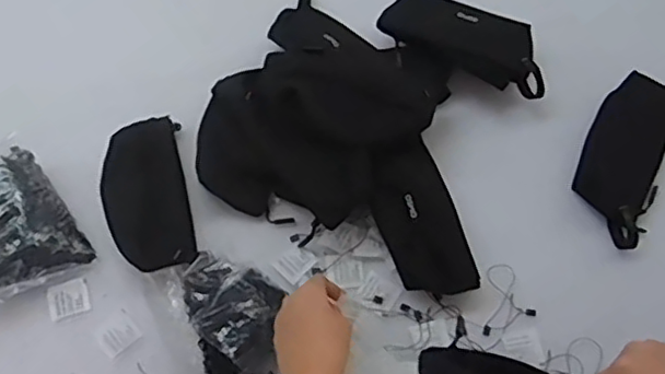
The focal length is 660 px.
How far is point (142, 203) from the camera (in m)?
0.739
